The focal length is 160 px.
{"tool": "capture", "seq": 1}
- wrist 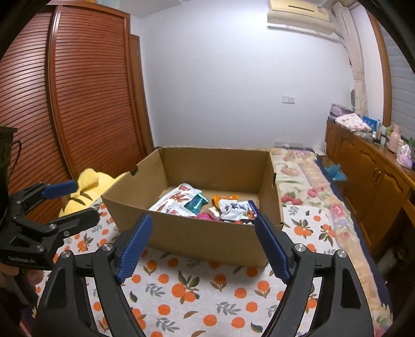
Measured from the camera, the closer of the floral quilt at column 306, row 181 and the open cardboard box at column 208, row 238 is the open cardboard box.
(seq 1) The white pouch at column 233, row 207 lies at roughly thirteen inches from the camera.
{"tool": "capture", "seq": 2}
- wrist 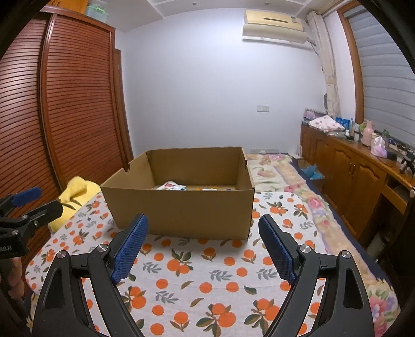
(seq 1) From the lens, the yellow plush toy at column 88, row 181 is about twenty-four inches away.
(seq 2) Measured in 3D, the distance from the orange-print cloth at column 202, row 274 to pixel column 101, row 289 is nine inches.
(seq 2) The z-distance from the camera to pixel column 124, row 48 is sixty-six inches.
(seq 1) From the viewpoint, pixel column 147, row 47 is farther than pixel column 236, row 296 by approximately fifty-eight inches.
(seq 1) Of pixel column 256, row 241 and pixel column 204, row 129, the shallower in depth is pixel column 256, row 241.
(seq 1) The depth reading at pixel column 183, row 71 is seventy inches.
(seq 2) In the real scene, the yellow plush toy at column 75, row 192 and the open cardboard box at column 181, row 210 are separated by twenty-six inches, point to point.
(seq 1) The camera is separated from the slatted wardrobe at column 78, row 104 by twenty-six inches.
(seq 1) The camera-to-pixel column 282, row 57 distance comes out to fifty-four inches.
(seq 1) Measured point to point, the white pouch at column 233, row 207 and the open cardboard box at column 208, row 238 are five inches apart.
